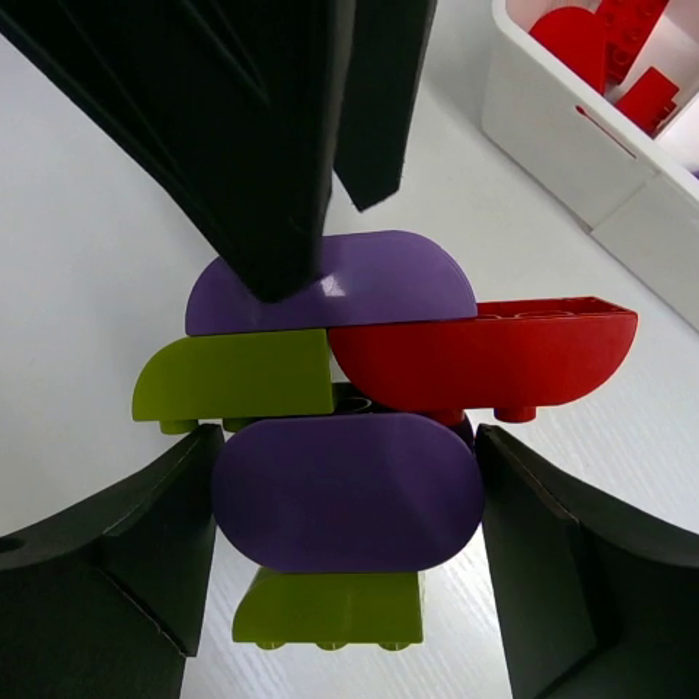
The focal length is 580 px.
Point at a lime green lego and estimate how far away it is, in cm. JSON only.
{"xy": [254, 374], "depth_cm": 11.9}
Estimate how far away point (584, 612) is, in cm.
7.8
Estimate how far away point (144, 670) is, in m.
0.089
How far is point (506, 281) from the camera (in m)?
0.314
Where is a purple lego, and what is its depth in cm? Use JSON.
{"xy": [338, 494], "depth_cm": 12.2}
